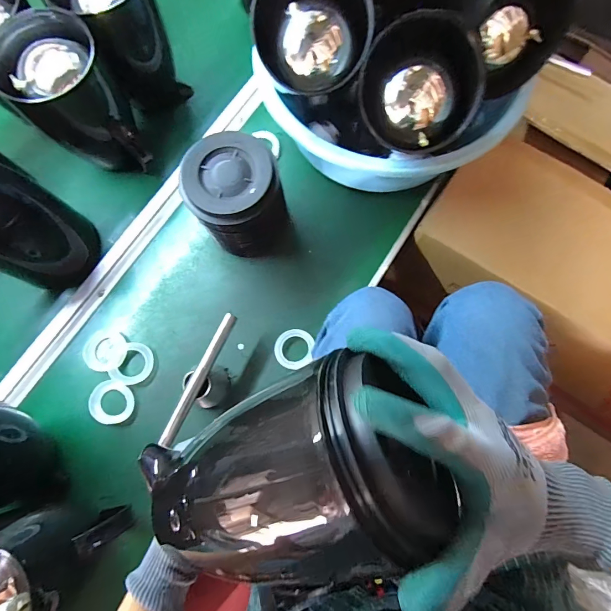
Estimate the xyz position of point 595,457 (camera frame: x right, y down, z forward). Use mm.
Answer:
(1165, 611, 1456)

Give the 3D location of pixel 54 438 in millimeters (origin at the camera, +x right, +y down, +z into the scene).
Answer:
(-335, 177, 484)

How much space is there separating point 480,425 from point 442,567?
0.075 meters

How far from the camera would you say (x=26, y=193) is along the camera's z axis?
0.459 metres

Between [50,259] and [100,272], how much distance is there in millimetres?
66

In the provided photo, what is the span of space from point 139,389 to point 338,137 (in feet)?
1.551

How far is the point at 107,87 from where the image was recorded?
479 millimetres

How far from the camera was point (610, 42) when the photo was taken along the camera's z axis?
996mm

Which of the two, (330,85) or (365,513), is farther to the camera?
(330,85)

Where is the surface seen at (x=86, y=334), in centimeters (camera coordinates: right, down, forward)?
(-32.1, 4.2, 53.0)

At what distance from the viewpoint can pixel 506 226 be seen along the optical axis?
1.945 ft

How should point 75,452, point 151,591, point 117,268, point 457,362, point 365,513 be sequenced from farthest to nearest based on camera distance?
point 117,268, point 75,452, point 457,362, point 151,591, point 365,513

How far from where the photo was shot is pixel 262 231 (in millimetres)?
552

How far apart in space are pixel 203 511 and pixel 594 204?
664mm

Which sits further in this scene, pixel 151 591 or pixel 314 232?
pixel 314 232

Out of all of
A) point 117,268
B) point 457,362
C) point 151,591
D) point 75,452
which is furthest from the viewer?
point 117,268

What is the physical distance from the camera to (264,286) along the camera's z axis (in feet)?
1.808

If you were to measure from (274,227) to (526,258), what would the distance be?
16.37 inches

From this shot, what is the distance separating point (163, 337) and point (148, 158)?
0.269 m

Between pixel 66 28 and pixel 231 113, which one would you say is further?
pixel 231 113

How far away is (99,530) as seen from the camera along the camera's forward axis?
39.3cm

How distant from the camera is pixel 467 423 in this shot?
0.686ft

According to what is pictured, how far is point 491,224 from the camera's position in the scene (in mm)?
597
